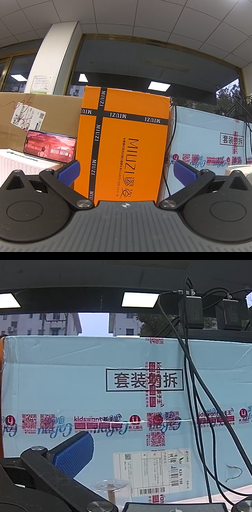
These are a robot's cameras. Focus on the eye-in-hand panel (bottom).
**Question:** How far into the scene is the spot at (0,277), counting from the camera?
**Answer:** The depth is 2641 millimetres.

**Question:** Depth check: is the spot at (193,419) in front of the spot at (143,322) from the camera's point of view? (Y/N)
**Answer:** Y

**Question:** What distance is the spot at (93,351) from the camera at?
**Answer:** About 421 millimetres from the camera.

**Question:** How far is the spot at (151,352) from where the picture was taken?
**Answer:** It's about 436 millimetres away.

